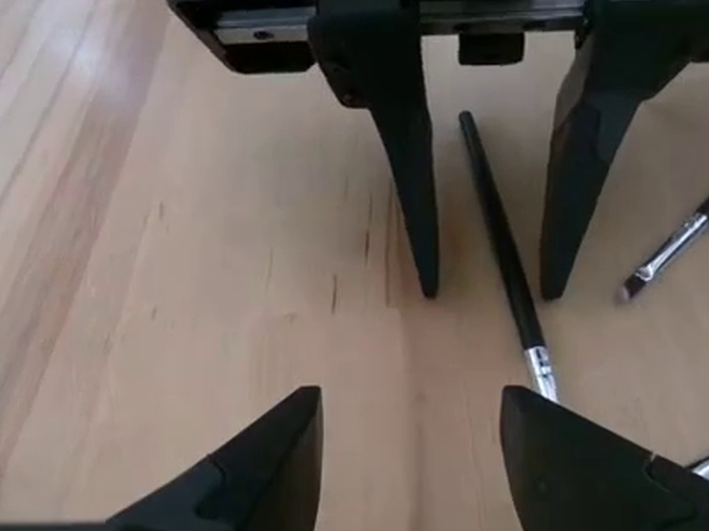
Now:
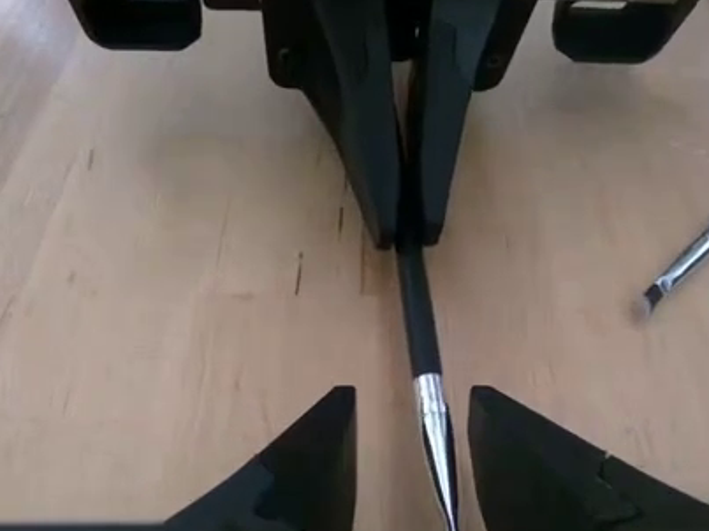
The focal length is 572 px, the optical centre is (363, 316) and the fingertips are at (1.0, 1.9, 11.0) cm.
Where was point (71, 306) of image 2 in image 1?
[156, 334]
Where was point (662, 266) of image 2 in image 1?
[645, 256]
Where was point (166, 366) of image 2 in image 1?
[233, 378]
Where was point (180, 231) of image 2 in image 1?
[237, 267]
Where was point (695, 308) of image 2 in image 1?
[679, 293]
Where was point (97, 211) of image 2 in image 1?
[170, 255]
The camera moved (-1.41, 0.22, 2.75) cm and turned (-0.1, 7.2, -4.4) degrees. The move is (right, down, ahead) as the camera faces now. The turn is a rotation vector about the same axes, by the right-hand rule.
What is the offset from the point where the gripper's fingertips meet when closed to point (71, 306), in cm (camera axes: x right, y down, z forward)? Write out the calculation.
Same point in image 1: (156, 334)
Lens distortion: small
Without the rotation = (156, 334) rotated by (0.1, -7.2, 4.4) degrees = (70, 314)
Parallax in y = 314 - 306 = 8 px, too small to triangulate
Depth by eye ≈ 14.4 cm
Right of the camera = (x - centre x) * depth / focal length = (71 - 363) * 14.4 / 572 = -7.4 cm
Down from the camera = (y - centre y) * depth / focal length = (306 - 316) * 14.4 / 572 = -0.3 cm
Offset = (right, down, depth) - fingertips = (-7.4, -0.3, 14.4) - (1.0, 1.9, 11.0) = (-8.4, -2.2, 3.4) cm
Between the fingers? no
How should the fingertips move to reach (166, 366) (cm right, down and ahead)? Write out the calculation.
Same point in image 1: (233, 378)
Lens distortion: small, but the shift is too small to rely on once the turn is undone
Depth by eye ≈ 13.4 cm
Right of the camera = (x - centre x) * depth / focal length = (166 - 363) * 13.4 / 572 = -4.6 cm
Down from the camera = (y - centre y) * depth / focal length = (366 - 316) * 13.4 / 572 = 1.2 cm
Offset = (right, down, depth) - fingertips = (-4.6, 1.2, 13.4) - (1.0, 1.9, 11.0) = (-5.6, -0.7, 2.4) cm
Between the fingers? no
